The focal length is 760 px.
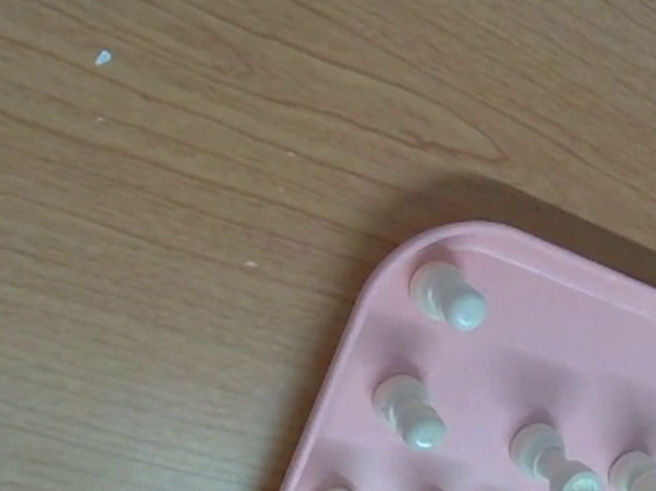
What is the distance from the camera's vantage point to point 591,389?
0.233 metres

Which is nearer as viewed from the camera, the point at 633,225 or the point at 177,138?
the point at 177,138

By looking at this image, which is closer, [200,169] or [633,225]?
[200,169]

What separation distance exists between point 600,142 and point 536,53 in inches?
1.31

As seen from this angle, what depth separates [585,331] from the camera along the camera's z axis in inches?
8.98

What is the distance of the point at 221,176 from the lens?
0.663 feet

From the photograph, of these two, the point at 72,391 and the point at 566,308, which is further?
the point at 566,308

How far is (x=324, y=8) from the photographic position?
0.199 metres

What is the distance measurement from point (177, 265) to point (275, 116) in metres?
0.047

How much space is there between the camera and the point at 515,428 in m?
0.230

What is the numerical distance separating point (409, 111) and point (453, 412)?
0.090 metres

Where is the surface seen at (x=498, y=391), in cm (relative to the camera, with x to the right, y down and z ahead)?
(5.2, 4.5, 22.6)

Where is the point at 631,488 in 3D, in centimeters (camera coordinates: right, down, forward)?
(9.8, 7.8, 23.1)

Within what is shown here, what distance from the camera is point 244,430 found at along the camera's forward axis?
0.709 feet

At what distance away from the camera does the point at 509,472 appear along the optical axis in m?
0.233

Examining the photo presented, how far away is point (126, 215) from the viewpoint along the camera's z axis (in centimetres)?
19.9

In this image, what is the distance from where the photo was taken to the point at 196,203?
20.2cm

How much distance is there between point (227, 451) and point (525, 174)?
0.384ft

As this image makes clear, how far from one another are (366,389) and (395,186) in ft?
0.194

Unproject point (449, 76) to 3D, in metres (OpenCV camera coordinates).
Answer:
(0.034, -0.046, 0.208)

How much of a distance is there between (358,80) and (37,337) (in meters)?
0.107
